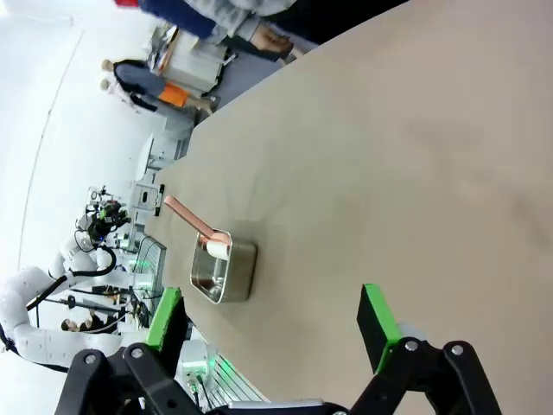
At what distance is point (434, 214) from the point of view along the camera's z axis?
27.7 centimetres

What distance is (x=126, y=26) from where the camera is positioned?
449.8 centimetres

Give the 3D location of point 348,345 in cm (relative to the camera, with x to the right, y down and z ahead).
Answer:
(8.1, 15.1, 32.9)

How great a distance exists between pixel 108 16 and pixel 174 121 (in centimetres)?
247.8

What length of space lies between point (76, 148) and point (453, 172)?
5.295m

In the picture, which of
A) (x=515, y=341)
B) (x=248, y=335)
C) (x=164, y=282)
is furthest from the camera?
(x=164, y=282)

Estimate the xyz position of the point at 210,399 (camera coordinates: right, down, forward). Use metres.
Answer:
(-0.219, 0.608, 0.879)

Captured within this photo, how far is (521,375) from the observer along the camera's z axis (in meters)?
0.166

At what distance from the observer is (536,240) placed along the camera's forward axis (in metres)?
0.186

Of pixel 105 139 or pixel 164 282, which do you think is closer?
pixel 164 282

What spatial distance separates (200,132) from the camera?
3.360 ft

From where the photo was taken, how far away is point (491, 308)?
208 millimetres

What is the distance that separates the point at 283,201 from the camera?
1.660ft

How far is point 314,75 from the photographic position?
1.653 feet

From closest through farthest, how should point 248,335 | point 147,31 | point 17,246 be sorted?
point 248,335, point 17,246, point 147,31

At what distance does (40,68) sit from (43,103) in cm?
65.4

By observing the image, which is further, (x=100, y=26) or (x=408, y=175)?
(x=100, y=26)

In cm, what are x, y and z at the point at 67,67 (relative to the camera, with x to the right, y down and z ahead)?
(-352.2, -244.3, 401.9)

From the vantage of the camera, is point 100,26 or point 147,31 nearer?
point 100,26

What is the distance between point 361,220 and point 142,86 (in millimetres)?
4119

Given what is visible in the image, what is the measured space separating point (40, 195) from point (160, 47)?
9.517 ft

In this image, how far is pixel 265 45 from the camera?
3.119 ft

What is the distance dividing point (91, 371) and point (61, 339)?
3.002 ft
